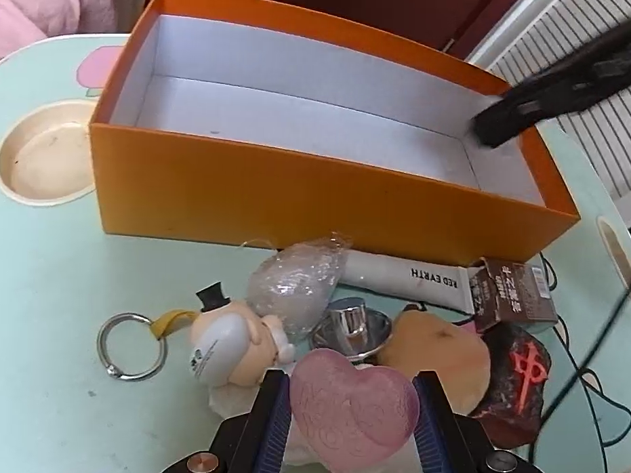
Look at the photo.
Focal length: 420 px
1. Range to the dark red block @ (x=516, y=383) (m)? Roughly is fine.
0.19 metres.
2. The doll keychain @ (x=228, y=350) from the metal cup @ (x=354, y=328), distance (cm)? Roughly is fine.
6 centimetres.
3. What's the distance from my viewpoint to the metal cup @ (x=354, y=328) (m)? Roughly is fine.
0.18 metres.
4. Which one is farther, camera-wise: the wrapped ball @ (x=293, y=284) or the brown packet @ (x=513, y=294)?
The brown packet.
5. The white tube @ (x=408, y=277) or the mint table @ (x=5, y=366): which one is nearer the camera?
The mint table.
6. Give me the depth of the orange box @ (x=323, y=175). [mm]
155 millimetres.
